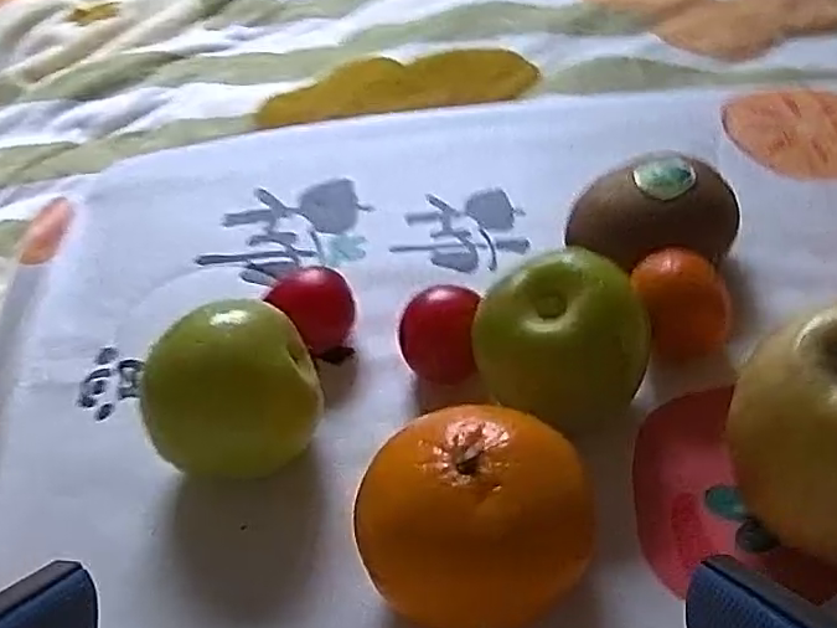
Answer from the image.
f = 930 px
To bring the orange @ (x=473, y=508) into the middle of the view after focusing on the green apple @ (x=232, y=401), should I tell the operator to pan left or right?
right
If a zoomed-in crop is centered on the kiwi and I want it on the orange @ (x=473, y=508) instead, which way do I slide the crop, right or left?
left
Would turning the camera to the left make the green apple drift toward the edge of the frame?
no
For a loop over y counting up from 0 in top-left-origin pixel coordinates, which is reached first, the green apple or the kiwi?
the kiwi
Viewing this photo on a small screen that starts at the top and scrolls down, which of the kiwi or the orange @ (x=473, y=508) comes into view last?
the orange
